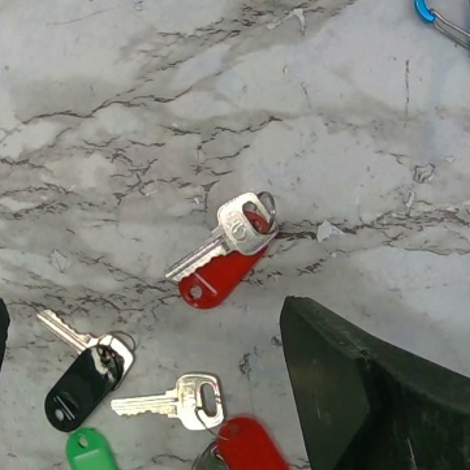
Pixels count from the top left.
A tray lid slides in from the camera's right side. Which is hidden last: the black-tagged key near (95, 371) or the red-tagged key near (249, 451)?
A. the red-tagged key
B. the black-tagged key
B
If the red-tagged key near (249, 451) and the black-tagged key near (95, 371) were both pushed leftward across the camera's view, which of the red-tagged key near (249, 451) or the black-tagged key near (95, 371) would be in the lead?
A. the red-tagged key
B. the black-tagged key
B
